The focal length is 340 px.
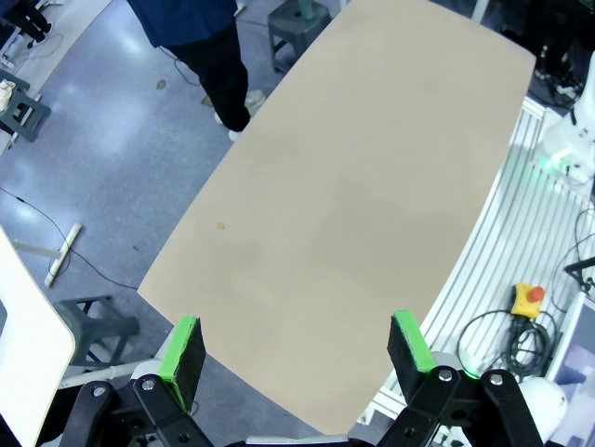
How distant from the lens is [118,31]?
7.629 ft

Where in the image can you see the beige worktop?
[353, 185]

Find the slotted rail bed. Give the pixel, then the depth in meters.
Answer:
(521,213), 0.805 meters

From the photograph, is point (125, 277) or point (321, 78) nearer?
point (321, 78)

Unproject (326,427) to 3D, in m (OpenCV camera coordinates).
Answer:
(0.066, 0.425, 0.640)

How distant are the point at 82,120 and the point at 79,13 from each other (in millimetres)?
1813

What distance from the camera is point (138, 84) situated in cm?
208.5

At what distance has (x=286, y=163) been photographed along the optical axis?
786 millimetres

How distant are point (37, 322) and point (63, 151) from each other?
182.0 cm

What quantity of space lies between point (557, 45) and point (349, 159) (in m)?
1.84

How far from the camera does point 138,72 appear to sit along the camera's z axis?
6.955 ft

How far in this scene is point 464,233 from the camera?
0.69m

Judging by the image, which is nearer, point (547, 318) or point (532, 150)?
point (547, 318)

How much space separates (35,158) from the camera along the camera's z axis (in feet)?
7.04

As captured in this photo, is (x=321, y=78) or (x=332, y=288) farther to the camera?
(x=321, y=78)

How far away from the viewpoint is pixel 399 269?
0.69 metres

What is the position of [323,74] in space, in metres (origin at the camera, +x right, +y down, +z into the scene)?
(0.072, -0.411, 0.831)

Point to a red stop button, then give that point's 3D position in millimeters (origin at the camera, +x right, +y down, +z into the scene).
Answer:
(536, 294), at (584, 157, 661)

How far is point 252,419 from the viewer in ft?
4.92

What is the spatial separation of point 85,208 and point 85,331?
957 mm
